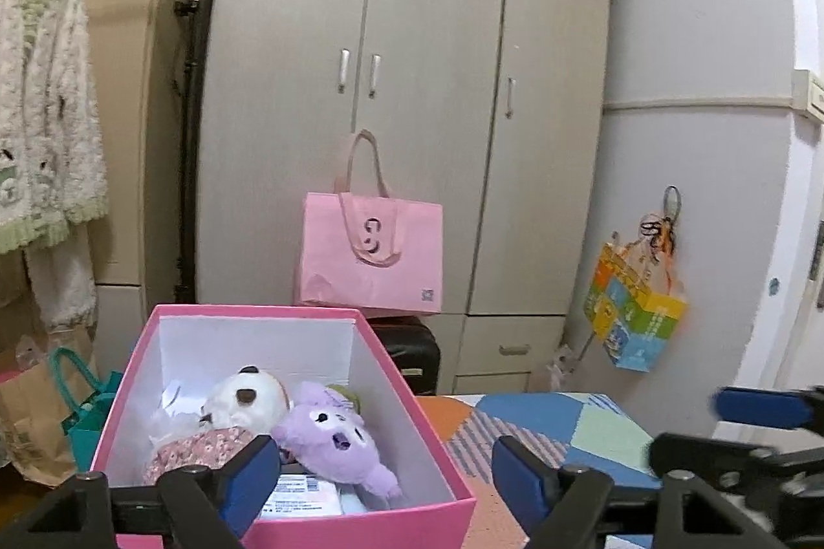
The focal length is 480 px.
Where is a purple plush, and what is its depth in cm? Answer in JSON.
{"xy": [329, 439], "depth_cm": 33.4}
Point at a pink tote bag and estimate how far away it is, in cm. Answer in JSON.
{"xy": [372, 255], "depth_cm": 104.5}
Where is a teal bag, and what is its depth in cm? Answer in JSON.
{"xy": [85, 424], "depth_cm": 90.3}
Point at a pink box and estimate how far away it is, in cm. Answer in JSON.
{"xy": [193, 345], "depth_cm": 45.2}
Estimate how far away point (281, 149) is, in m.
1.02
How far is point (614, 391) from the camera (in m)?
1.17
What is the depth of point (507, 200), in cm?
119.7
